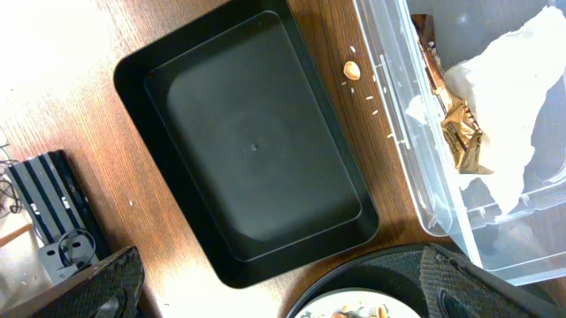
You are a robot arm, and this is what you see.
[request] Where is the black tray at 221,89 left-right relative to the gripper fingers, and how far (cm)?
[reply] left by 6.8
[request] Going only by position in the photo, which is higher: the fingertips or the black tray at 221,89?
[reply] the black tray at 221,89
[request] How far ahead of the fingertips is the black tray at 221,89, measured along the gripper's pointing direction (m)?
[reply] 0.245
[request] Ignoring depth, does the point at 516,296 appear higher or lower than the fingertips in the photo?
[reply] lower
